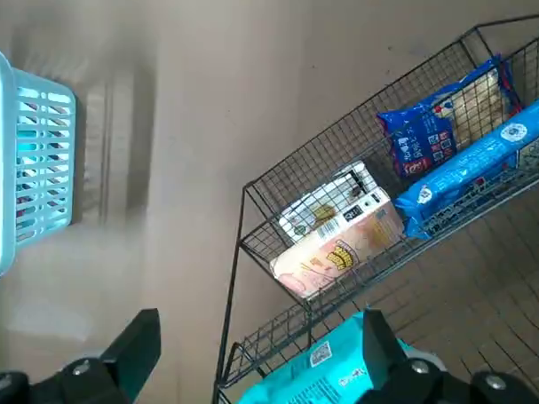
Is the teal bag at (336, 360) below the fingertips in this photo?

Yes.

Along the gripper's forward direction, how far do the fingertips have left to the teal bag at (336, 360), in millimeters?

48 mm in the pointing direction.

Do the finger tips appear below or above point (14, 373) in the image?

In the image, the finger tips are above point (14, 373).

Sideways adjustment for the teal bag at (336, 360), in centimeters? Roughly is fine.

Roughly 4 cm to the right.

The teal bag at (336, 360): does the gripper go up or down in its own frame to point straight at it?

You'd move down.

